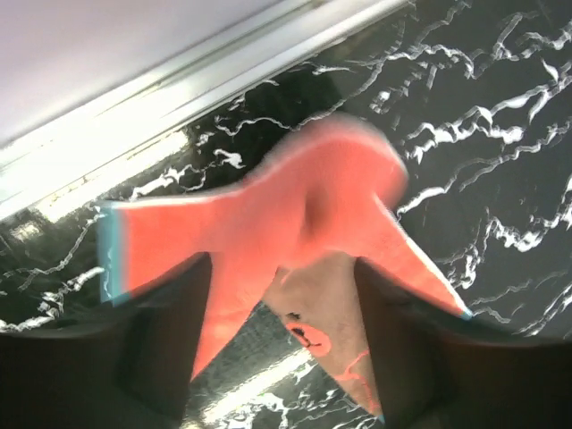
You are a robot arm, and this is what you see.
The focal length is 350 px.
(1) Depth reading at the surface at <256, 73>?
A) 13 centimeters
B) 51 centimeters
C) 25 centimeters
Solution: C) 25 centimeters
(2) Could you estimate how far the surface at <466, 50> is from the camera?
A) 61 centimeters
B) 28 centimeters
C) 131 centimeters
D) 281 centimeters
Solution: B) 28 centimeters
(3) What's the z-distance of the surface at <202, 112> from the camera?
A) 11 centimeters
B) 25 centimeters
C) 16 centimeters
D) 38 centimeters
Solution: B) 25 centimeters
